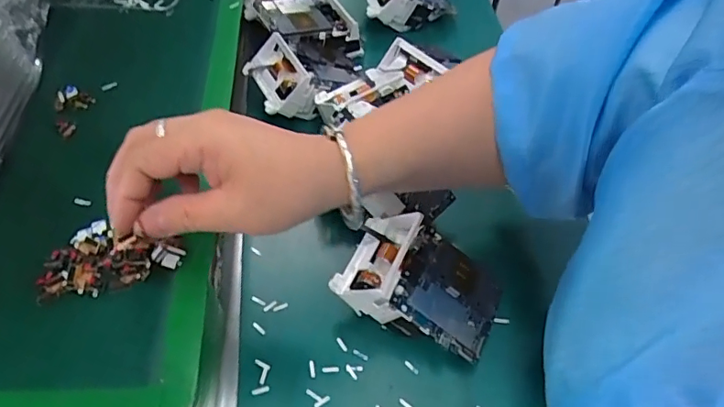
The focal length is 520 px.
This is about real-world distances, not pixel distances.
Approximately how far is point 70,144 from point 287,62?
0.209m

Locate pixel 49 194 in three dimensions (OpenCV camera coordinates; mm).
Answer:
(-210, -6, 352)

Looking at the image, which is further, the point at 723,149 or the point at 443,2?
the point at 443,2

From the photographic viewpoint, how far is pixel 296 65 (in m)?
0.489

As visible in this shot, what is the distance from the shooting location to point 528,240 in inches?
17.23

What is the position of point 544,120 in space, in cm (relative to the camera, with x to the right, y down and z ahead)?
(10.5, -4.8, 30.1)

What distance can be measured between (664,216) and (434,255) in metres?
0.172

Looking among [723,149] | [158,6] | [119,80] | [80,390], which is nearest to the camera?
[723,149]

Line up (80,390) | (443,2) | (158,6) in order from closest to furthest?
(80,390) → (158,6) → (443,2)

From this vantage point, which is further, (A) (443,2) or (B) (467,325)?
(A) (443,2)

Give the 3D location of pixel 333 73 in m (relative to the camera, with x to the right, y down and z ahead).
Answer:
(-0.029, -0.129, 0.521)

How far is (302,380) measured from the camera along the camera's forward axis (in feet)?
1.202

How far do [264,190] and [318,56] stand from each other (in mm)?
297

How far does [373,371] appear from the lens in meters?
0.371

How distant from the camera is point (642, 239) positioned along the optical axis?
242mm

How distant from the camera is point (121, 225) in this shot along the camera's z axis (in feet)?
0.908

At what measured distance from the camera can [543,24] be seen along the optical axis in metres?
0.318

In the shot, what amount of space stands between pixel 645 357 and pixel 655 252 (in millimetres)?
47

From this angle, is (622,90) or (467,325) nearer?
(622,90)

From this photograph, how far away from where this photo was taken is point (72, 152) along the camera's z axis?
372 millimetres

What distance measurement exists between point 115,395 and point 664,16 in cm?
33.8

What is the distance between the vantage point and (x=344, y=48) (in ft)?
1.862

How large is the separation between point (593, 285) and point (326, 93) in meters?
0.309
